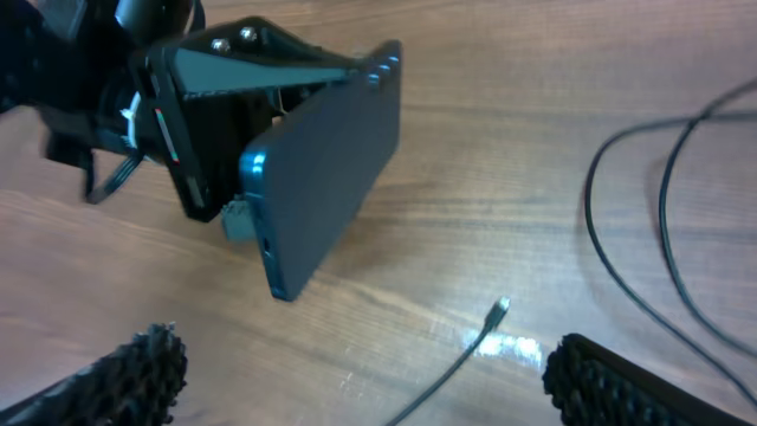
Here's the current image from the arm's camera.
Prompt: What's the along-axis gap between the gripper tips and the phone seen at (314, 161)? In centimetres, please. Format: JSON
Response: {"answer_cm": 7.7}

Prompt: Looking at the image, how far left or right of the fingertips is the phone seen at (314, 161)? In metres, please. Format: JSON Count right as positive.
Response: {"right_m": -0.025}

